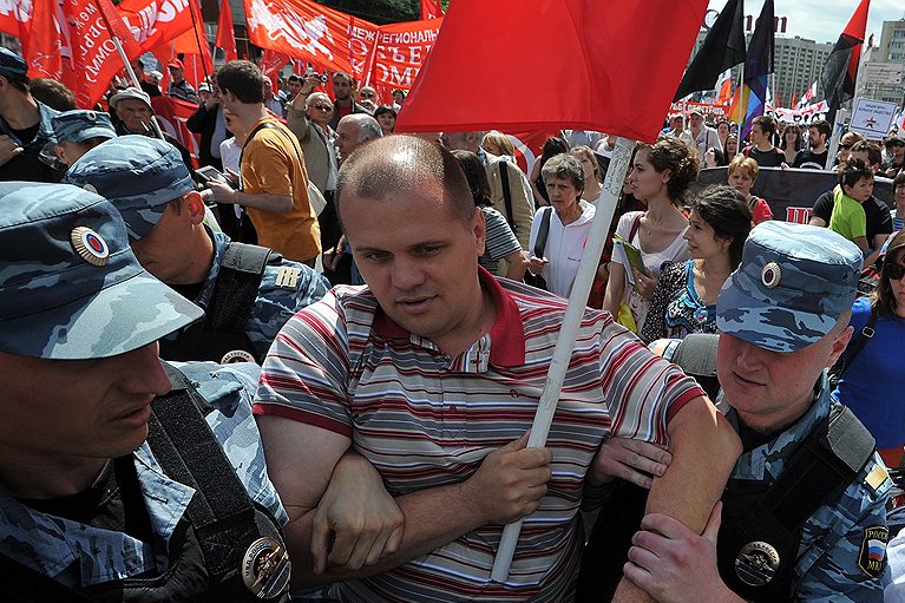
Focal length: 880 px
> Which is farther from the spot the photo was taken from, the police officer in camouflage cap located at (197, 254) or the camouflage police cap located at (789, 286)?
police officer in camouflage cap
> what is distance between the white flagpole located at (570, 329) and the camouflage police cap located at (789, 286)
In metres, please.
0.37
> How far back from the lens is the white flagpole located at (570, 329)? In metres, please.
1.30
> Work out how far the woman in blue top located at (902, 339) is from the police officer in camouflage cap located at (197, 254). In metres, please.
1.95
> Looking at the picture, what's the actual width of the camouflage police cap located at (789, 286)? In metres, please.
0.20
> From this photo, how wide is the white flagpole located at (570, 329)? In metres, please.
0.02
